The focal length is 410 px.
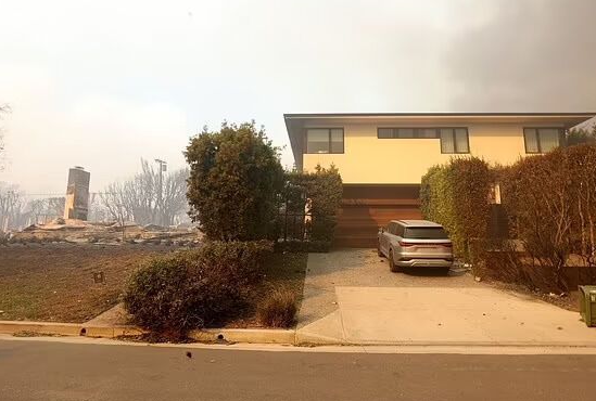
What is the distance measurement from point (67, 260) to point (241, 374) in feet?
42.4

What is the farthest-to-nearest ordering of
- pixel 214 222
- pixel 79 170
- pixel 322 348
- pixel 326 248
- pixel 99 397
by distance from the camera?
pixel 79 170 → pixel 326 248 → pixel 214 222 → pixel 322 348 → pixel 99 397

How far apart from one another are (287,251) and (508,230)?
8.17 meters

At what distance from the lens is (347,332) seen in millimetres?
7644

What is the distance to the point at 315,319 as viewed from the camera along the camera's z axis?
8396mm

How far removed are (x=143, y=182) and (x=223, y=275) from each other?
73.2 meters

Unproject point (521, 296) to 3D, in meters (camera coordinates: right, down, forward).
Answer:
(5.83, 2.51, 10.75)

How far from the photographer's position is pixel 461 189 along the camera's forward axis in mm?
13894

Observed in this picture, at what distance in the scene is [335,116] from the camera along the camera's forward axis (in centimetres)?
2247

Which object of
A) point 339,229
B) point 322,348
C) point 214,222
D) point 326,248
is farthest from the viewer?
point 339,229

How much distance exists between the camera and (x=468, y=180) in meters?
13.7

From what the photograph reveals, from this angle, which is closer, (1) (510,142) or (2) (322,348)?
(2) (322,348)

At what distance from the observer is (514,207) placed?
530 inches

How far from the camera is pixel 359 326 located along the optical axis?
7956 millimetres

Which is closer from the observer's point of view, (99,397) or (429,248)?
(99,397)

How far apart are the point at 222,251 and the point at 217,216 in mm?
1411

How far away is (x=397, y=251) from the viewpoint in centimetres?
1301

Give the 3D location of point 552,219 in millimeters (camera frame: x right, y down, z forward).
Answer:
(6823, 512, 11105)

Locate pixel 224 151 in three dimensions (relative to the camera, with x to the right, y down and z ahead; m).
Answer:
(-2.03, -1.35, 11.10)

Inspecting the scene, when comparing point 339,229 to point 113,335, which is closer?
point 113,335

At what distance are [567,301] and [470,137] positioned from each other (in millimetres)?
14614

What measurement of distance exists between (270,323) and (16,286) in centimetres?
820

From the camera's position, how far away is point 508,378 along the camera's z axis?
529cm
